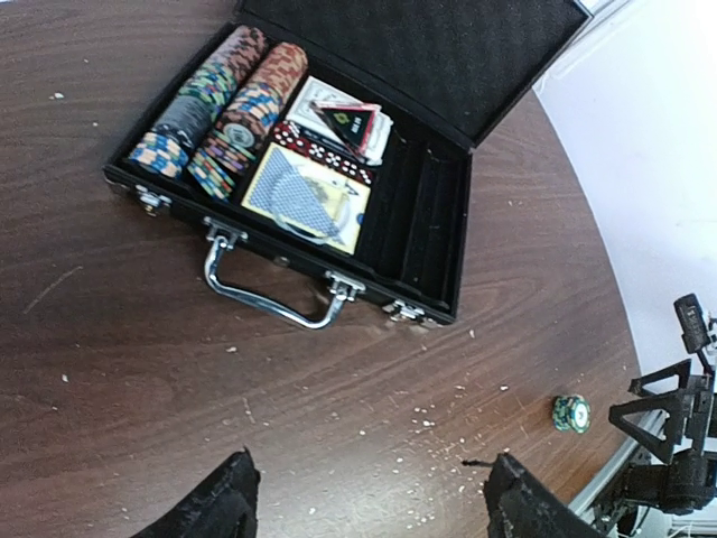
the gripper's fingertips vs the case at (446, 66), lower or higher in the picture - lower
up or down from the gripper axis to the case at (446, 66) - up
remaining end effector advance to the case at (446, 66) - 0.332 m
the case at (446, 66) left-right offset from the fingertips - 0.074 m right
